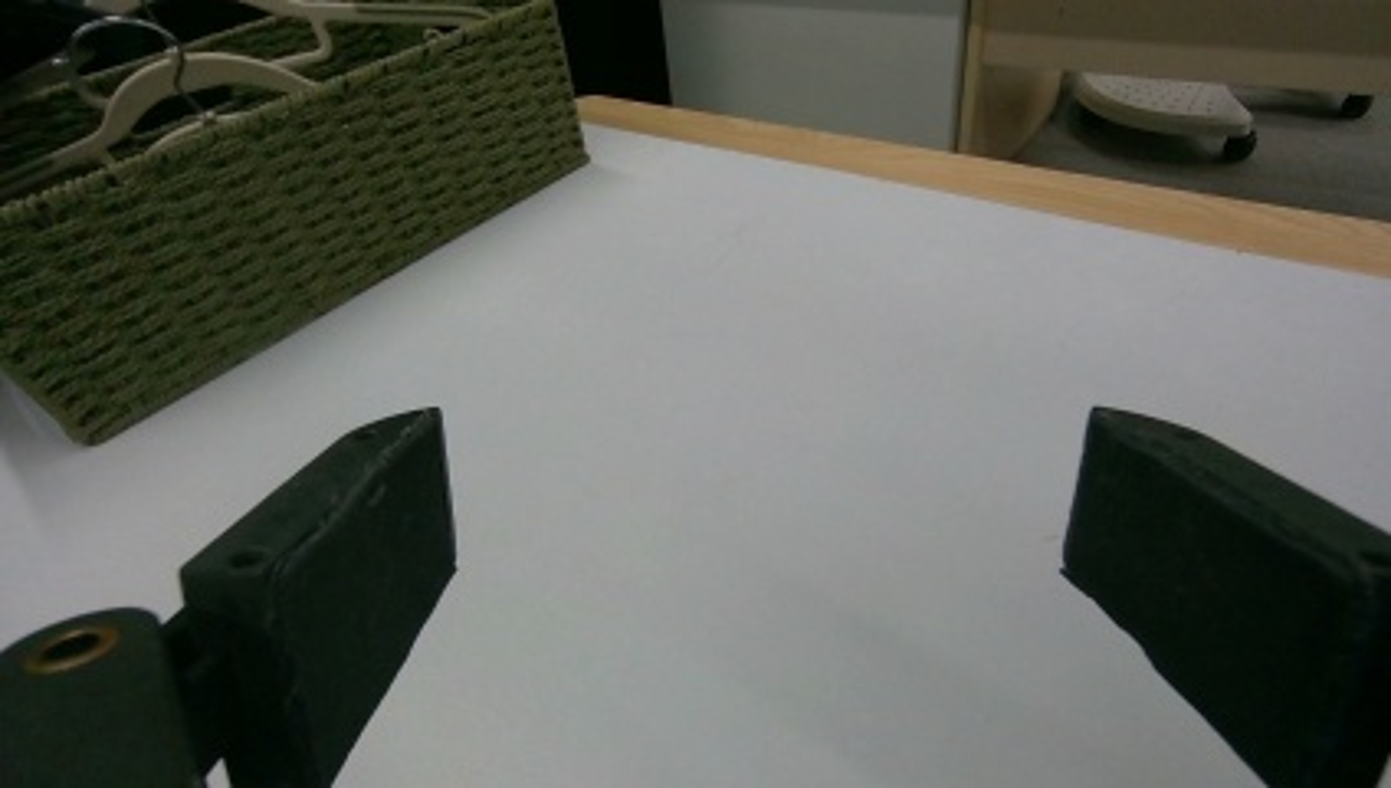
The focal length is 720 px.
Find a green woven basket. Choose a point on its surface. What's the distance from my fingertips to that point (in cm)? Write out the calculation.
Where the fingertips would meet: pixel (750, 435), depth ≈ 11.2 cm
Green woven basket: pixel (191, 251), depth ≈ 37.6 cm
Forward = object depth - fingertip depth = 37.6 - 11.2 = 26.4 cm
Right of the fingertips ≈ -27.6 cm
Down from the fingertips ≈ -8.2 cm
Distance = √(forward² + right² + down²) = √(26.4² + (-27.6)² + (-8.2)²) = 39.1 cm
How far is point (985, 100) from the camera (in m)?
1.47
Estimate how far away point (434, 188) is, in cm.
46.7
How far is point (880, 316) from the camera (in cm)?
36.2
